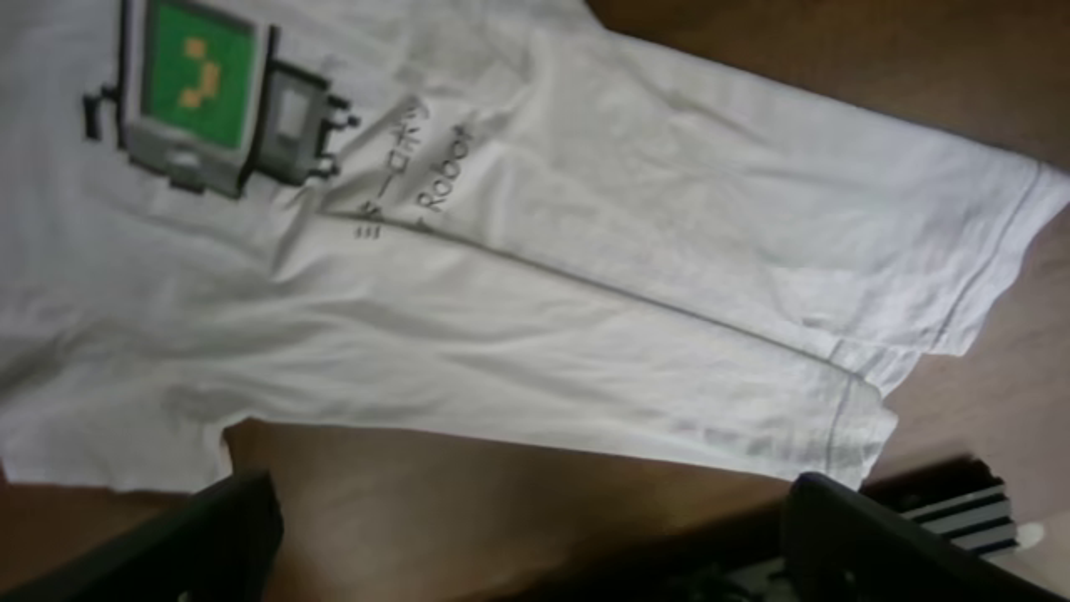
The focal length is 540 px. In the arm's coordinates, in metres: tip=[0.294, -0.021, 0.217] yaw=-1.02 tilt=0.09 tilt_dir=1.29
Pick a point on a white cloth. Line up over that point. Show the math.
White cloth: pixel (699, 261)
Where the gripper would land: (556, 218)
Error right in the image: about 0.083 m
Error up in the image: about -0.023 m
Image right, in the arm's axes = (cos(yaw), sin(yaw)) = (cos(-1.02), sin(-1.02)) = (0.523, -0.852)
Image up, in the arm's axes = (-sin(yaw), cos(yaw)) = (0.852, 0.523)
Move = error right * image right + error up * image up = 0.083 * (0.523, -0.852) + (-0.023) * (0.852, 0.523) = (0.024, -0.083) m
Target = tip + move = (0.294, -0.021) + (0.024, -0.083) = (0.318, -0.104) m
Distance to move = sqrt(0.024^2 + (-0.083)^2) = 0.086 m
Already lined up (within 0.02 m)? 0.086 >= 0.02, so no
